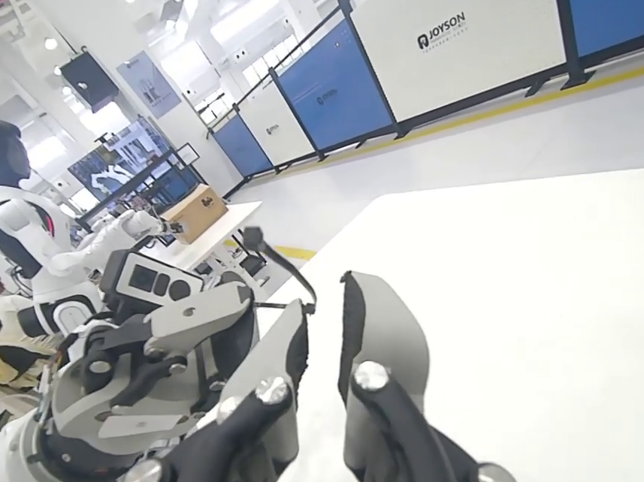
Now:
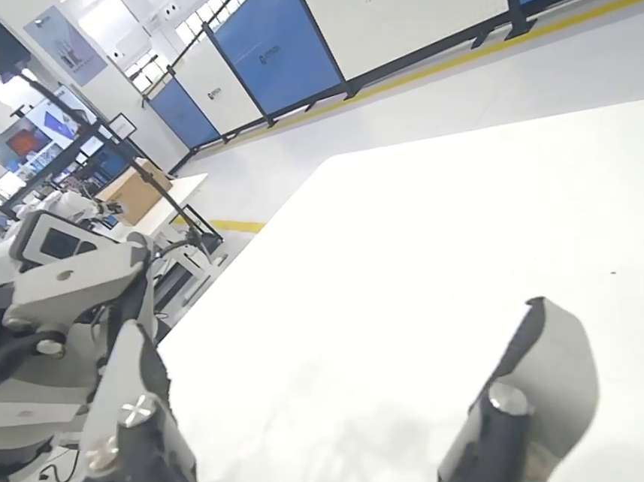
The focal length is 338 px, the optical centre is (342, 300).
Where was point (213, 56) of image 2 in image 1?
[275, 96]
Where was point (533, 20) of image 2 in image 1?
[592, 72]
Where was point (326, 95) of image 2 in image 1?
[377, 134]
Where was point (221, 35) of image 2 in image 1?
[284, 79]
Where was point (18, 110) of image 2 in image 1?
[101, 137]
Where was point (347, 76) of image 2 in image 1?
[399, 118]
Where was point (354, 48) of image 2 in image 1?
[407, 92]
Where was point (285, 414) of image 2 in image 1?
[327, 438]
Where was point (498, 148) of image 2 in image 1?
[552, 200]
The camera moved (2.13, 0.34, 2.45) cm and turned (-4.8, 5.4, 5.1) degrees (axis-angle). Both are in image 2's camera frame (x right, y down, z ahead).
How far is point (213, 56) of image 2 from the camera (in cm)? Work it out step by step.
Same point in image 1: (275, 96)
Lens distortion: small
With the camera's turn undone = (275, 96) rotated by (4.8, -5.4, -5.1) degrees = (215, 58)
Disparity in x = 215 - 213 = 2 px, too small to triangulate
Depth by eye ≈ 349.8 cm
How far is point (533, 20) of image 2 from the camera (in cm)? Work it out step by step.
Same point in image 1: (592, 72)
Lens distortion: small
With the camera's turn undone = (592, 72) rotated by (4.8, -5.4, -5.1) degrees = (538, 24)
Disparity in x = 538 - 533 = 5 px, too small to triangulate
Depth by eye ≈ 200.3 cm
